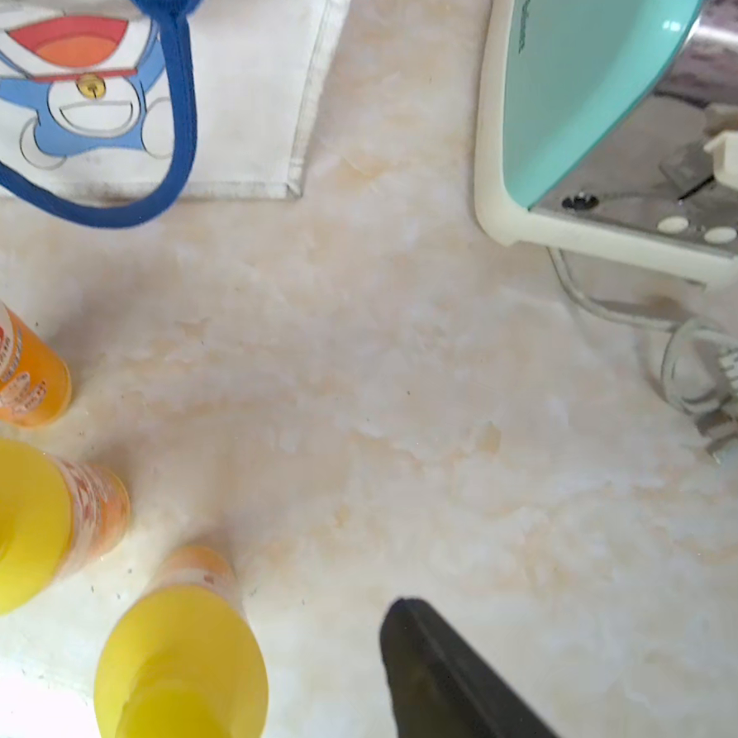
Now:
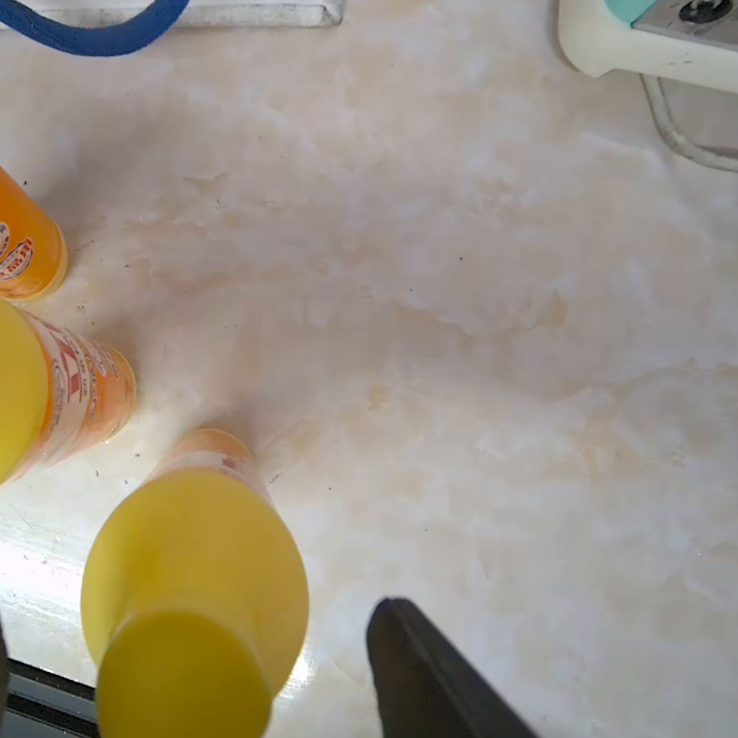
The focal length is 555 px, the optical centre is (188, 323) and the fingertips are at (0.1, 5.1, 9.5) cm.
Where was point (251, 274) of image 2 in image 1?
[231, 405]
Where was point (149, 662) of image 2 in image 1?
[149, 729]
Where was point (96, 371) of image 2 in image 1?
[100, 498]
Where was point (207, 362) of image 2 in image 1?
[192, 484]
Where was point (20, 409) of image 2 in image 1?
[52, 536]
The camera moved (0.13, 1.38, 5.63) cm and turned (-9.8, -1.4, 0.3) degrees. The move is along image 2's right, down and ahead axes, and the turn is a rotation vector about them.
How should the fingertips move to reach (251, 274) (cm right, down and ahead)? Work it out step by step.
Same point in image 1: (231, 405)
Lens distortion: small, but non-square pixels can throw off triangulation
Depth by eye ≈ 34.2 cm
Right of the camera ≈ 3.9 cm
Down from the camera ≈ -2.8 cm
From the fingertips = (right, down, depth) − fingertips = (3.9, -2.8, 34.2) − (0.1, 5.1, 9.5) = (3.8, -7.9, 24.7) cm
If I closed now, would that point be between the fingertips? no
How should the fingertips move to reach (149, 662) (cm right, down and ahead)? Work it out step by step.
Same point in image 1: (149, 729)
Lens distortion: small, but non-square pixels can throw off triangulation
Depth by eye ≈ 9.0 cm
Right of the camera ≈ -0.6 cm
Down from the camera ≈ 5.1 cm
From the fingertips = (right, down, depth) − fingertips = (-0.6, 5.1, 9.0) − (0.1, 5.1, 9.5) = (-0.7, 0.0, -0.5) cm
If I closed now, would that point be between the fingertips? yes
